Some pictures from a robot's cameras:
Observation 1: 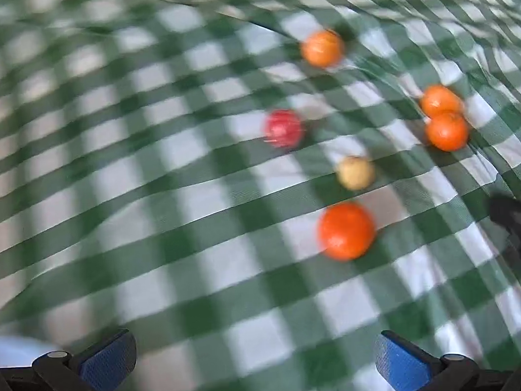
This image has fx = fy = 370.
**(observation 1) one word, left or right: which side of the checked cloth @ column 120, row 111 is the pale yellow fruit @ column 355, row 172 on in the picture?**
right

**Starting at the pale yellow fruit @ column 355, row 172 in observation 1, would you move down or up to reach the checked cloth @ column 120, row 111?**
up

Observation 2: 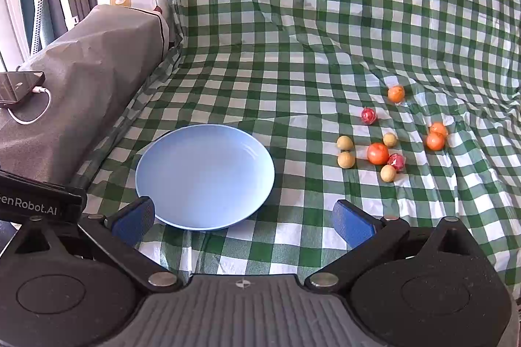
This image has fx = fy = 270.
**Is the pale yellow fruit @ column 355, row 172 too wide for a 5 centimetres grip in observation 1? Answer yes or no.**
No

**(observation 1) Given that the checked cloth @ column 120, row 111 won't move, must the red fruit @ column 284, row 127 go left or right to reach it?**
left

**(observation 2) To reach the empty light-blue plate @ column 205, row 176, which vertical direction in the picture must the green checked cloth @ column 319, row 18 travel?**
down

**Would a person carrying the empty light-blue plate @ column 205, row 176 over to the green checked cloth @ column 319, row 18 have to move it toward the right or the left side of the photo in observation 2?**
right

